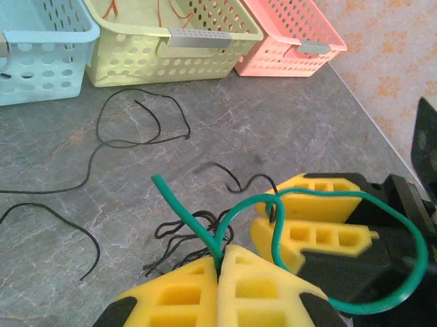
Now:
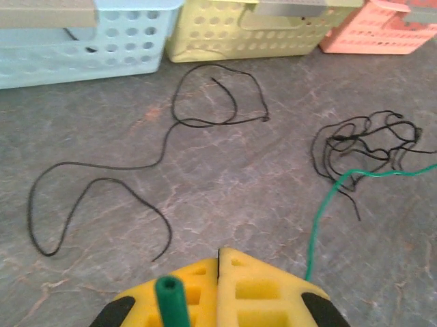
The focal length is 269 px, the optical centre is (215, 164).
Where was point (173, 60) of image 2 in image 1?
[95, 85]
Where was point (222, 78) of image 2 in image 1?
[146, 100]
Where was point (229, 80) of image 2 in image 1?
[152, 103]
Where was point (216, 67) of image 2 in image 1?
[138, 91]
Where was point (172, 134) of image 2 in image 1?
[97, 156]
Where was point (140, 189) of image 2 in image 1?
[65, 211]
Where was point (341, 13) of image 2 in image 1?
[246, 44]
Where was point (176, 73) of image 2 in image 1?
[99, 97]
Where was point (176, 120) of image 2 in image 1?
[101, 142]
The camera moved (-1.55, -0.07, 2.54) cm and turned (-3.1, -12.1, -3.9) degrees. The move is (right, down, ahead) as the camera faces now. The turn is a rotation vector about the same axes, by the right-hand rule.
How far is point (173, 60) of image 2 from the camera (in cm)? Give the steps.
In image 1: (95, 85)
Lens distortion: small
Corrected for the turn = (95, 85) rotated by (3.1, 12.1, 3.9) degrees = (162, 69)
Disparity in x = 162 - 173 = -11 px
Pixels from centre = 162 - 215 = -53 px
Depth = (focal length · move right - pixels from centre · move ahead) / disparity = (269 · (-1.55) - (-53) · 2.54) / (-11) = (-416.95 - (-134.62)) / (-11) = -282.33 / (-11) = 25.7 cm
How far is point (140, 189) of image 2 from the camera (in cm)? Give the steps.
In image 1: (65, 211)
Lens distortion: small
Corrected for the turn = (65, 211) rotated by (3.1, 12.1, 3.9) degrees = (131, 185)
Disparity in x = 131 - 140 = -9 px, too small to triangulate
Depth by eye ≈ 21.0 cm
